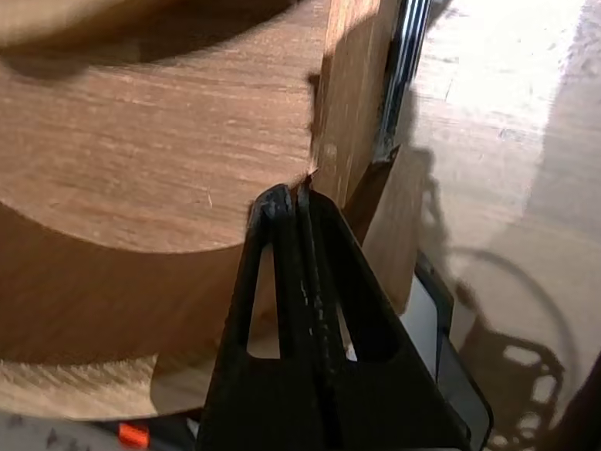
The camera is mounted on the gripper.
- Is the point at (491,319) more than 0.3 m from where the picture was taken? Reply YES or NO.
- YES.
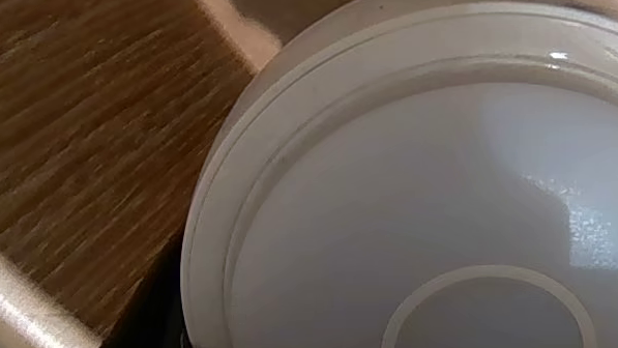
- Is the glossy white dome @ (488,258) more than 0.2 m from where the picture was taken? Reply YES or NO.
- NO.
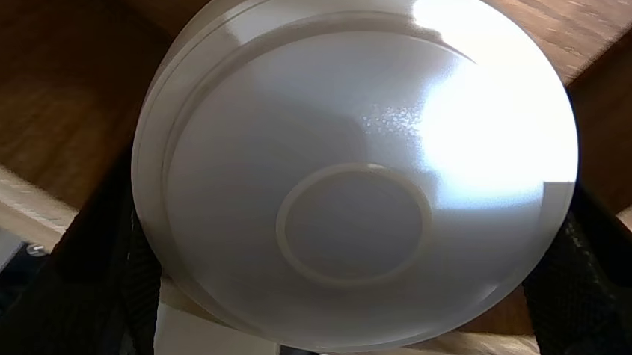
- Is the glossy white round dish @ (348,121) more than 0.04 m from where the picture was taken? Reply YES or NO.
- YES.
